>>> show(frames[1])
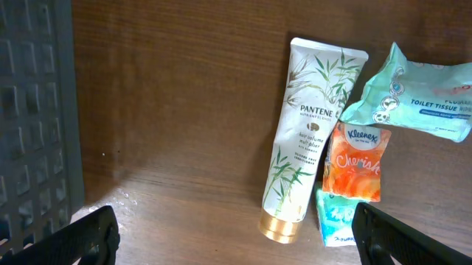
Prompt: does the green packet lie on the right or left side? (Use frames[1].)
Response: right

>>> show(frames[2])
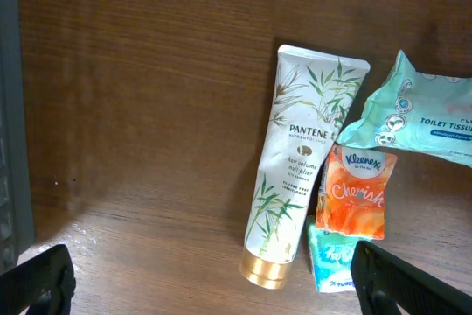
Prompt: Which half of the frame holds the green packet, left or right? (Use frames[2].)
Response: right

